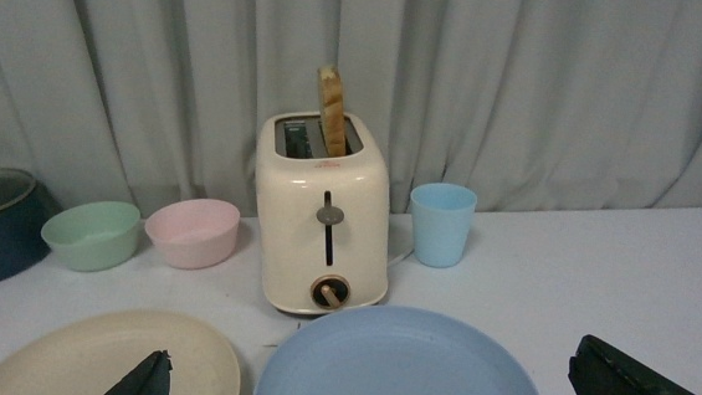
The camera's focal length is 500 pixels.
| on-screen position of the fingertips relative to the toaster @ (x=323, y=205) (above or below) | below |
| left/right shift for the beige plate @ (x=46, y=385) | 24 cm to the left |
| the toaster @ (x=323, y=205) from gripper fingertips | 36 cm |
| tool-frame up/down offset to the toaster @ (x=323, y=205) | 13 cm down |
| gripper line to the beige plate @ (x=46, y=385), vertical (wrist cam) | 25 cm down |
